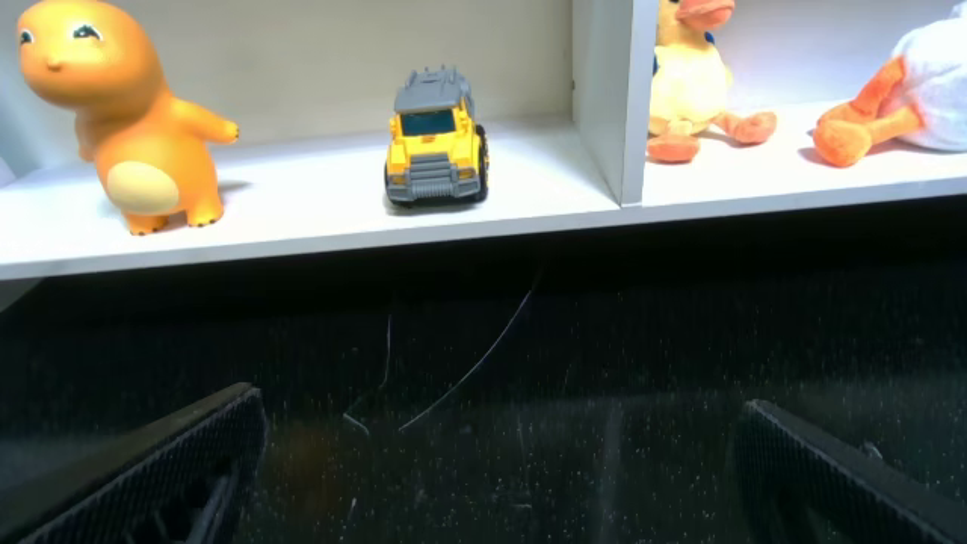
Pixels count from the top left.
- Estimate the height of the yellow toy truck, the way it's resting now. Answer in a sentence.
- I'd say 6.8 cm.
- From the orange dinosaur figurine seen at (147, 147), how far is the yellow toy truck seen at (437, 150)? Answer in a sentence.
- The distance is about 18.1 cm.
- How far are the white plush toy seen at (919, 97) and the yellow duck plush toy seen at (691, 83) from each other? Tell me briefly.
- About 14.0 cm, straight-line.
